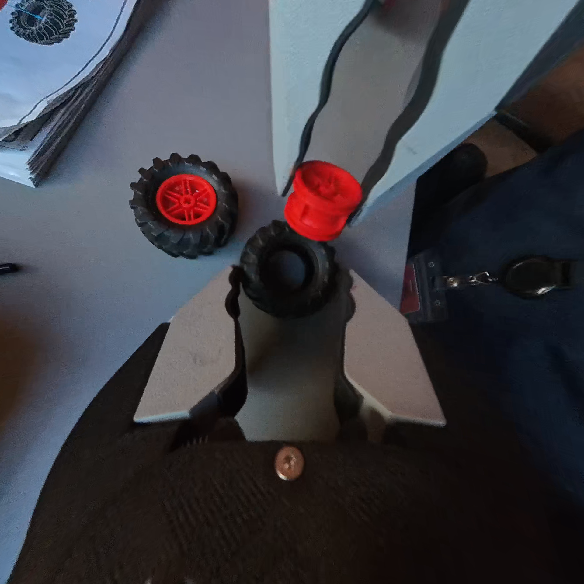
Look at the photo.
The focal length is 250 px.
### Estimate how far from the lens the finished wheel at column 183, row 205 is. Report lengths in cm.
13 centimetres

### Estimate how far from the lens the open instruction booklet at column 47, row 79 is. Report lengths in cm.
15 centimetres

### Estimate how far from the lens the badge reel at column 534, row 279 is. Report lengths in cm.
17 centimetres

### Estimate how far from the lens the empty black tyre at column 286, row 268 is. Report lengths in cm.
14 centimetres

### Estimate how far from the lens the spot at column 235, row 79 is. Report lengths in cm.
19 centimetres

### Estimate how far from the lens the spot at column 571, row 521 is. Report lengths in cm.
18 centimetres

